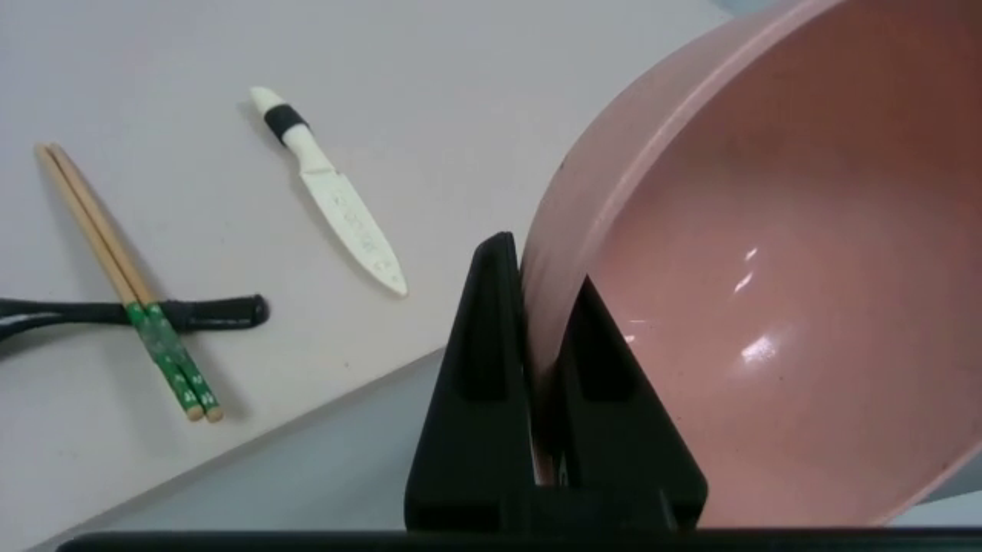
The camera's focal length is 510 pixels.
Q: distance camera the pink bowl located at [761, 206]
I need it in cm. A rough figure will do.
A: approx. 14 cm
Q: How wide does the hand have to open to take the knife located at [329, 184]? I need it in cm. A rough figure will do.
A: approx. 3 cm
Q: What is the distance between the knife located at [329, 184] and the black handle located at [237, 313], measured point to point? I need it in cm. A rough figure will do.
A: approx. 11 cm
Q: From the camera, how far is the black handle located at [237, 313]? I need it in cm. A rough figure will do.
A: approx. 27 cm
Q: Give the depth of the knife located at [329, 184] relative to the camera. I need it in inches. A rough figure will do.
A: approx. 13 in
